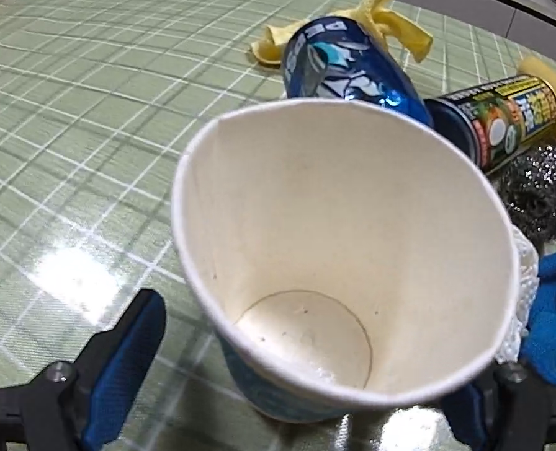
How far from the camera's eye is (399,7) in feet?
1.347

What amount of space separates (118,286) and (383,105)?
0.126 m

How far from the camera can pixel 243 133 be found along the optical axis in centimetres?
9.0

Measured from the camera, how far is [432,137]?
0.088m

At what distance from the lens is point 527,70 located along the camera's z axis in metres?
0.216

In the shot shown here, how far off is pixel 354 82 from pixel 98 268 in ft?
0.429

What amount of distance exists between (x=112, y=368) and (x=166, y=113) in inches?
6.88

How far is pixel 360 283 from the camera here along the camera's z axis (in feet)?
0.398

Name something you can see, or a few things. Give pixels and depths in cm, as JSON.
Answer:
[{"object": "used white paper cup", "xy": [343, 269], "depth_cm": 12.3}, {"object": "green-and-yellow drink can", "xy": [504, 126], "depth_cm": 16.8}, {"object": "green checked table", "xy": [14, 120], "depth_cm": 20.6}, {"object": "blue soda can", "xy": [343, 70], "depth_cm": 14.9}]

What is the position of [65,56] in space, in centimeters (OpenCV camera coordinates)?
(-18.4, -14.2, 26.5)

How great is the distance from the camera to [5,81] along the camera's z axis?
238 mm

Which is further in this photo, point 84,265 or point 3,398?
point 84,265

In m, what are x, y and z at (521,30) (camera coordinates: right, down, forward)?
(1.007, -0.781, 1.167)

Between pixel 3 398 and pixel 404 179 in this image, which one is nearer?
pixel 3 398

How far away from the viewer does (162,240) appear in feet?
0.520

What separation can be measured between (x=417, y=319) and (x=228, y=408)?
0.225 ft

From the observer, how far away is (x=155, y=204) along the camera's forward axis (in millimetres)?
171

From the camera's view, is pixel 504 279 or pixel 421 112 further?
pixel 421 112
